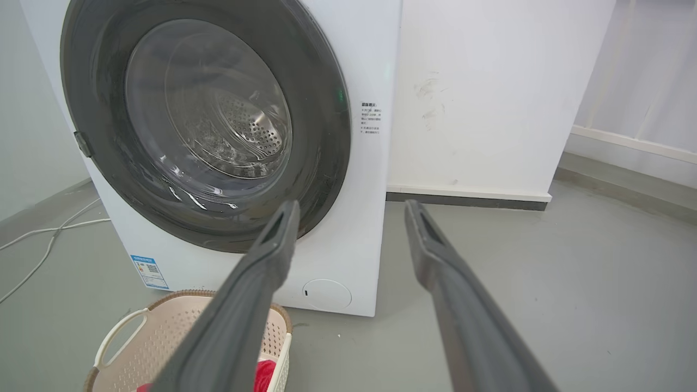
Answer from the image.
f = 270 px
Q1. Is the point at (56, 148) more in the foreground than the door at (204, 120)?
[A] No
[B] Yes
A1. A

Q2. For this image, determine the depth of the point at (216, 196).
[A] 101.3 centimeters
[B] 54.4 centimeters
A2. B

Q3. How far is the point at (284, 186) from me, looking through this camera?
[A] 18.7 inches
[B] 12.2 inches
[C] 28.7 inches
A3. A

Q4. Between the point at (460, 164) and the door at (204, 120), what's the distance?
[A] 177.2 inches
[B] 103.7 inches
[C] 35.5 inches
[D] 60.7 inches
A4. C

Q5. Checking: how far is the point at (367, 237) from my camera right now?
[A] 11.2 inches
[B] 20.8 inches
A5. B

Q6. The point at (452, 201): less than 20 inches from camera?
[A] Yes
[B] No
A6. B

